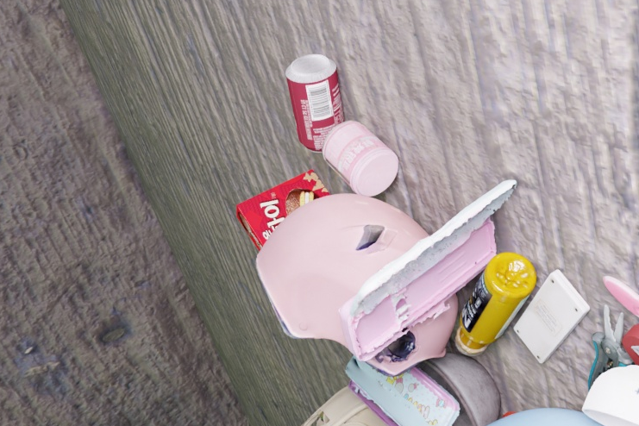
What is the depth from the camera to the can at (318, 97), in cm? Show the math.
Opposite edges: (301, 56), (321, 151)
Physical size parallel to the image plane ≈ 12.3 cm
Size in pixels = sqrt((321 - 301)^2 + (151 - 56)^2) = 97 px
Focal length ≈ 790 px
Depth = focal length * physical size / size in pixels = 790 * 12.3 / 97 = 100.2 cm
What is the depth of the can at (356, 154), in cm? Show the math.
Opposite edges: (332, 128), (390, 186)
Physical size parallel to the image plane ≈ 10.0 cm
Size in pixels = sqrt((390 - 332)^2 + (186 - 128)^2) = 82 px
Depth = focal length * physical size / size in pixels = 790 * 10.0 / 82 = 96.3 cm
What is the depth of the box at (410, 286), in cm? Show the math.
Opposite edges: (340, 314), (516, 183)
Physical size parallel to the image plane ≈ 21.7 cm
Size in pixels = sqrt((516 - 340)^2 + (314 - 183)^2) = 219 px
Depth = focal length * physical size / size in pixels = 790 * 21.7 / 219 = 78.3 cm
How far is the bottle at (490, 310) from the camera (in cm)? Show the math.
Opposite edges: (525, 257), (460, 352)
Physical size parallel to the image plane ≈ 12.8 cm
Size in pixels = sqrt((525 - 460)^2 + (352 - 257)^2) = 115 px
Depth = focal length * physical size / size in pixels = 790 * 12.8 / 115 = 87.9 cm
